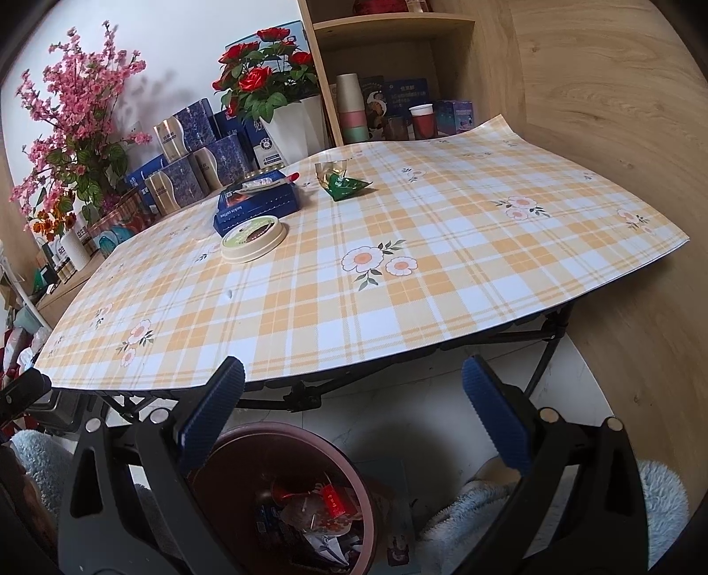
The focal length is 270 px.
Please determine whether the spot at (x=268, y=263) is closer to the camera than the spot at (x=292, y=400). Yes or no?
Yes.
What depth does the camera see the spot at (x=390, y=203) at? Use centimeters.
33.3
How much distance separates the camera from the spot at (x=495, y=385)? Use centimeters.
8.2
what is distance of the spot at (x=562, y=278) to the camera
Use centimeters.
17.4
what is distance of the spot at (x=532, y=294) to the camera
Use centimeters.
17.1
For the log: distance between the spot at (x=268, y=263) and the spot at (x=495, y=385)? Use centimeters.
25.0
